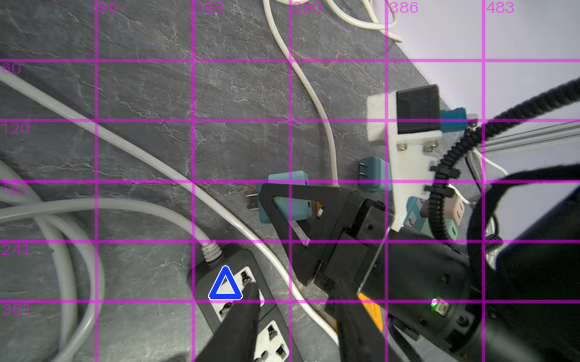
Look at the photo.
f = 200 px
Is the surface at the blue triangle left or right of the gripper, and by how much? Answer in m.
left 0.05 metres
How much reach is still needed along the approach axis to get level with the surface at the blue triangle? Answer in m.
0.04 metres
